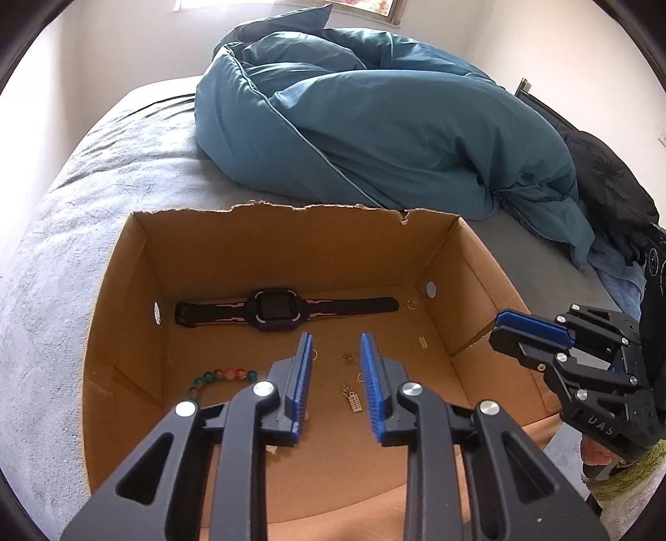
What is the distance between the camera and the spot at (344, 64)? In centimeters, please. 36.1 centimeters
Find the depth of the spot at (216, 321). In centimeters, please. 21.3 centimeters
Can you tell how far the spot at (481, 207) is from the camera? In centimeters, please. 45.0 centimeters
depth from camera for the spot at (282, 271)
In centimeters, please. 22.8 centimeters
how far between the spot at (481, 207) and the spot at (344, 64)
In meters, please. 0.397 meters
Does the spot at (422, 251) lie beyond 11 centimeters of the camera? yep
